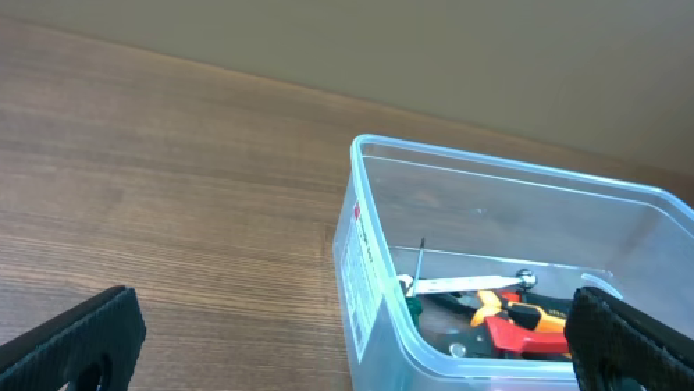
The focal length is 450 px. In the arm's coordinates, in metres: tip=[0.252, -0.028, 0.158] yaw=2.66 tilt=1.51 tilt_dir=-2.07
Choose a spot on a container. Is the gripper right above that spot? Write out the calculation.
Container: pixel (504, 214)
Spot straight below the gripper: below the picture
Gap right in the picture ≈ 0.165 m
Gap up in the picture ≈ 0.239 m
Picture right, in the arm's axes = (cos(yaw), sin(yaw)) = (cos(2.66), sin(2.66)) = (-0.886, 0.463)
Picture up, in the arm's axes = (-sin(yaw), cos(yaw)) = (-0.463, -0.886)
Move = gap right × picture right + gap up × picture up = 0.165 × (-0.886, 0.463) + 0.239 × (-0.463, -0.886) = (-0.257, -0.135) m
New position = tip + move = (0.252, -0.028) + (-0.257, -0.135) = (-0.005, -0.163) m
Distance to move = √((-0.257)² + (-0.135)²) = 0.290 m
Lined up (within 0.02 m)? 0.290 ≥ 0.02, so no
